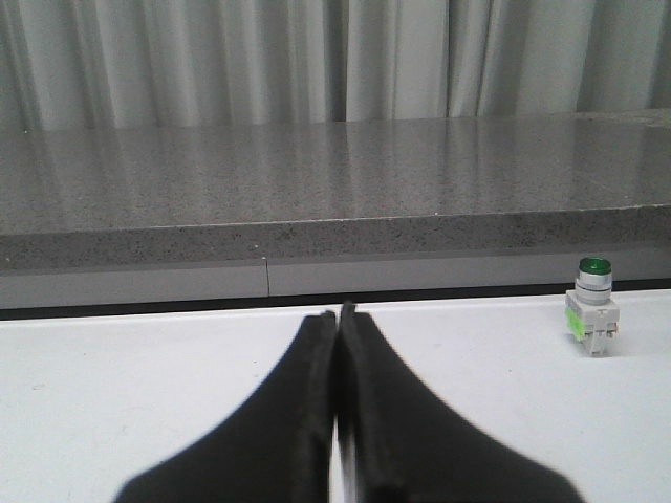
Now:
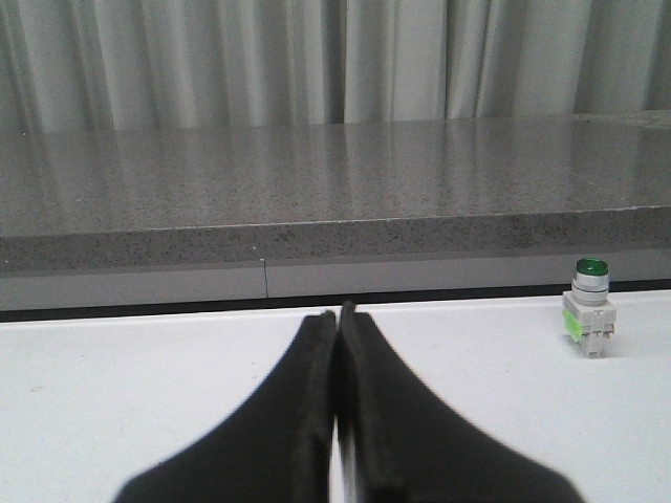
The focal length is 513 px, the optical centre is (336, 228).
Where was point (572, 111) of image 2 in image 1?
[575, 110]
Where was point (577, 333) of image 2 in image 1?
[580, 332]
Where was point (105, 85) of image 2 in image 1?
[106, 83]
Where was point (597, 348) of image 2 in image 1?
[599, 347]
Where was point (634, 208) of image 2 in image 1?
[638, 206]
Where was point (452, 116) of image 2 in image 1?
[454, 115]
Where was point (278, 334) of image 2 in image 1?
[278, 333]
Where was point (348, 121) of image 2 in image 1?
[350, 119]
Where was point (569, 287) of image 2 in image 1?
[572, 286]
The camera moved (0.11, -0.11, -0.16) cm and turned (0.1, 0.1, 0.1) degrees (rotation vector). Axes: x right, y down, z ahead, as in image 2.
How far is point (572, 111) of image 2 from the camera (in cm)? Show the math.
In image 1: (575, 110)
Lens distortion: small
Without the rotation = (575, 110) rotated by (-0.1, -0.1, -0.1) degrees = (574, 111)
Disparity in x = 574 - 572 = 2 px, too small to triangulate
Depth by eye ≈ 115.8 cm
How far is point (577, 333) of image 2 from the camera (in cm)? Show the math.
In image 1: (580, 332)
Lens distortion: small
Without the rotation = (580, 332) rotated by (-0.1, -0.1, -0.1) degrees = (579, 332)
Disparity in x = 579 - 577 = 2 px, too small to triangulate
Depth by eye ≈ 44.1 cm
